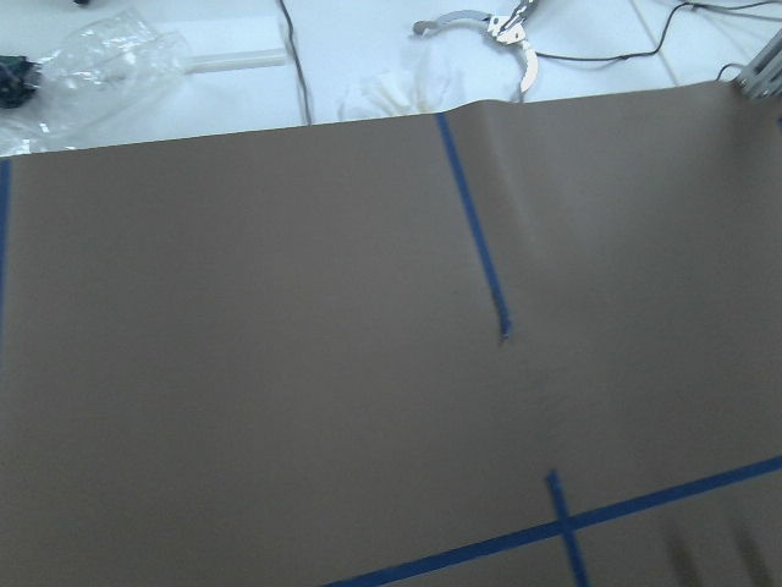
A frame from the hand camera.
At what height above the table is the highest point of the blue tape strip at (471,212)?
roughly 10 cm
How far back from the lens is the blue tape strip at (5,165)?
roughly 49 cm
